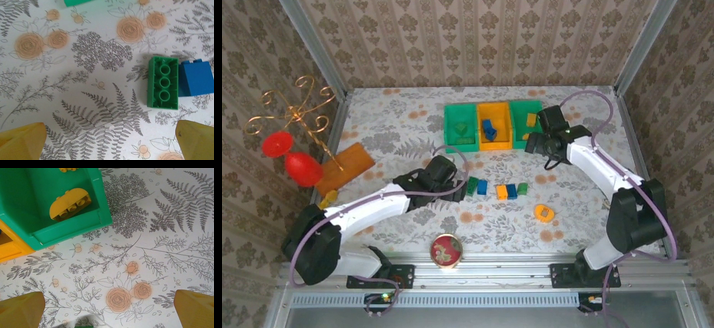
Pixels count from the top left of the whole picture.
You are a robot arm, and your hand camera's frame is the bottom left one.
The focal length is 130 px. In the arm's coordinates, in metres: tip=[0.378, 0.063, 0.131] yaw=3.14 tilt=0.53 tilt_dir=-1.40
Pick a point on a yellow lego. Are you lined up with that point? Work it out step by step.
Yellow lego: at (70, 204)
Spot straight below the gripper: (116, 275)
Offset right in the picture ≈ -0.060 m
Offset up in the picture ≈ 0.106 m
Picture right, in the arm's axes = (cos(yaw), sin(yaw)) = (cos(3.14), sin(3.14)) = (-1.000, 0.002)
Picture up, in the arm's axes = (-sin(yaw), cos(yaw)) = (-0.002, -1.000)
Move = offset right × picture right + offset up × picture up = -0.060 × (-1.000, 0.002) + 0.106 × (-0.002, -1.000) = (0.060, -0.106) m
New position = tip + move = (0.378, 0.063) + (0.060, -0.106) = (0.438, -0.043) m
Distance to move = √(0.060² + (-0.106)²) = 0.122 m
Lined up (within 0.02 m)? 0.122 ≥ 0.02, so no
